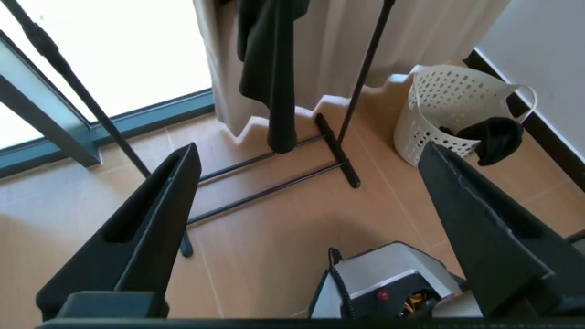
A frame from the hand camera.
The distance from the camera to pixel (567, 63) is 1269 mm.
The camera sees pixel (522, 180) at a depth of 1393 mm.
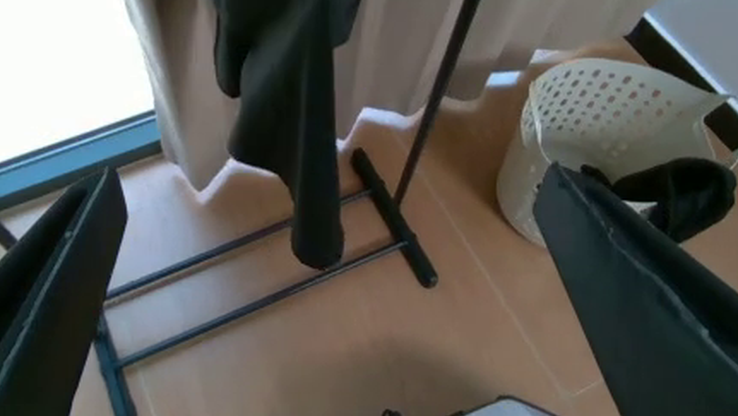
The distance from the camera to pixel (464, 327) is 1352 mm.
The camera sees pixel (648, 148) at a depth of 1437 mm.
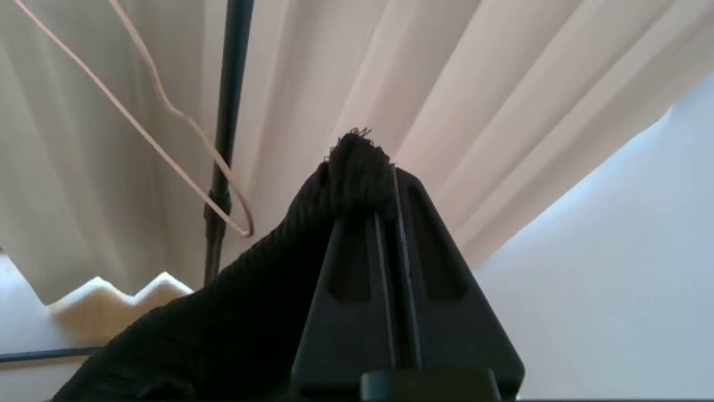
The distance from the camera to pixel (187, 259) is 1026 mm.
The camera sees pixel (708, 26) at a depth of 641 mm.
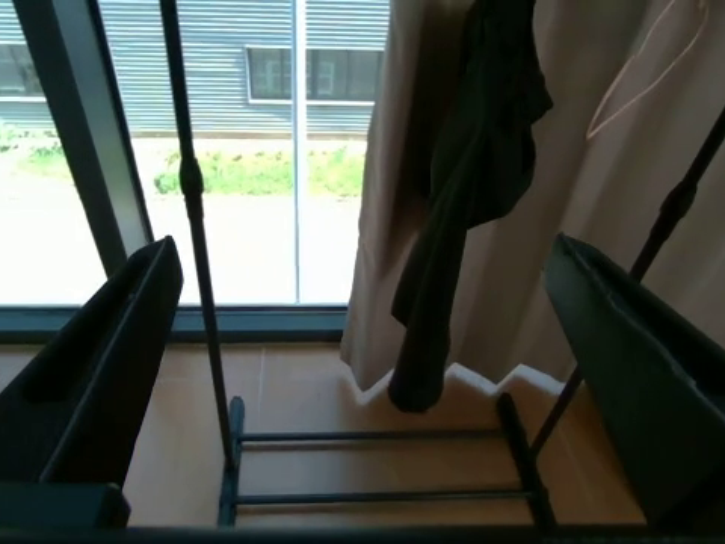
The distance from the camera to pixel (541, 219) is 1038 mm.
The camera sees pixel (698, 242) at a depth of 1055 mm.
